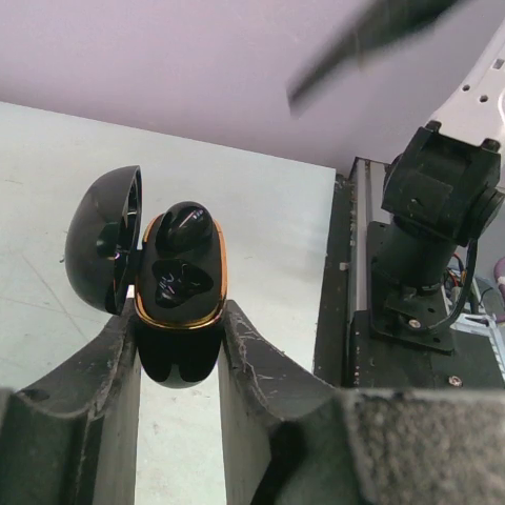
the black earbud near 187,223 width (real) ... 1.5 centimetres
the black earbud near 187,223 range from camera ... 12.4 centimetres
